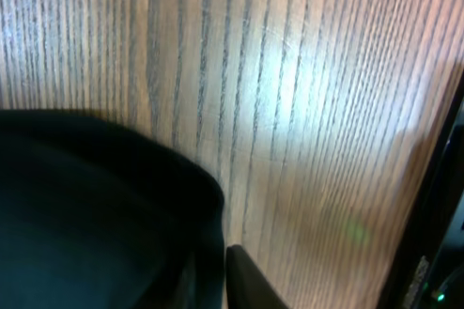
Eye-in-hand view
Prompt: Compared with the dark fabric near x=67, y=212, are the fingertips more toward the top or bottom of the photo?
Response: Bottom.

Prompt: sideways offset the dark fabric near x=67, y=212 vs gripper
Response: Left: 6.7cm.

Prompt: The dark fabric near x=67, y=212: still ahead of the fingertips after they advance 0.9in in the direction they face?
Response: Yep.

